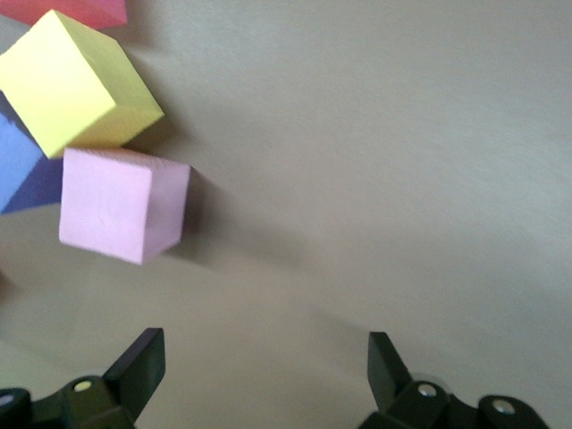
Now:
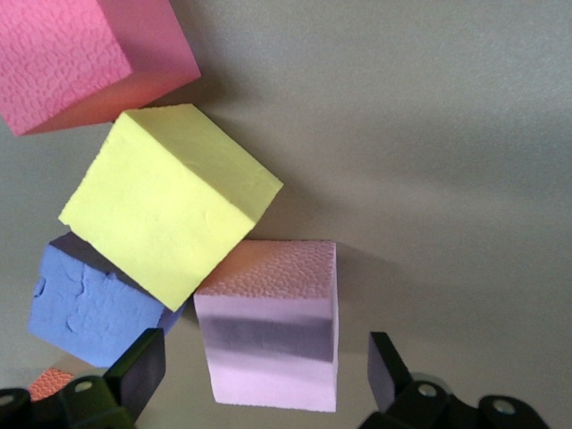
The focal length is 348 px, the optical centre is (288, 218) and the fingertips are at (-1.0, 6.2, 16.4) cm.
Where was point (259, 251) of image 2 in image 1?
[131, 153]
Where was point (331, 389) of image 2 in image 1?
[140, 243]
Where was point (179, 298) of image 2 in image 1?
[53, 145]
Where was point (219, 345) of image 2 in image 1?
[72, 192]
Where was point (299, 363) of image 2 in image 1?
[124, 219]
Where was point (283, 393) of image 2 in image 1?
[108, 241]
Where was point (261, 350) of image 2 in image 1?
[100, 202]
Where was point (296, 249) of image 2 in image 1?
[158, 159]
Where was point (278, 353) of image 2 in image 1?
[111, 207]
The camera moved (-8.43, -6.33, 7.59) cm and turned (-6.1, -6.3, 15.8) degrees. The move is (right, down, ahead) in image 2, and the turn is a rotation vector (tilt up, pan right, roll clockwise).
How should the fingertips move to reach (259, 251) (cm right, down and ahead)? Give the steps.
Same point in image 1: (131, 153)
Lens distortion: small
Corrected for the turn = (131, 153) rotated by (6.1, 6.3, -15.8) degrees = (156, 157)
Parallax in x = 156 − 259 = -103 px
Pixels from centre = 156 − 288 = -132 px
Depth = (focal length × move right − pixels from centre × move ahead) ÷ parallax = (348 × (-8.43) − (-132) × 7.59) ÷ (-103) = (-2933.64 − (-1001.88)) ÷ (-103) = -1931.76 ÷ (-103) = 18.8 cm
Right of the camera = (x − centre x) × depth ÷ focal length = (259 − 288) × 18.8 ÷ 348 = -1.6 cm
Down from the camera = (y − centre y) × depth ÷ focal length = (251 − 218) × 18.8 ÷ 348 = 1.8 cm
From the fingertips = (right, down, depth) − fingertips = (-1.6, 1.8, 18.8) − (-1.0, 6.2, 16.4) = (-0.6, -4.4, 2.4) cm
Between the fingers? no
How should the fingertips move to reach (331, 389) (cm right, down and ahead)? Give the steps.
Same point in image 1: (140, 243)
Lens distortion: small
Corrected for the turn = (140, 243) rotated by (6.1, 6.3, -15.8) degrees = (191, 239)
Parallax in y = 239 − 389 = -150 px
Pixels from centre = 239 − 218 = 21 px
Depth = (focal length × move down − pixels from centre × move ahead) ÷ parallax = (348 × (-6.33) − 21 × 7.59) ÷ (-150) = (-2202.84 − 159.39) ÷ (-150) = -2362.23 ÷ (-150) = 15.7 cm
Right of the camera = (x − centre x) × depth ÷ focal length = (331 − 288) × 15.7 ÷ 348 = 1.9 cm
Down from the camera = (y − centre y) × depth ÷ focal length = (389 − 218) × 15.7 ÷ 348 = 7.7 cm
From the fingertips = (right, down, depth) − fingertips = (1.9, 7.7, 15.7) − (-1.0, 6.2, 16.4) = (2.9, 1.5, -0.7) cm
Between the fingers? maybe
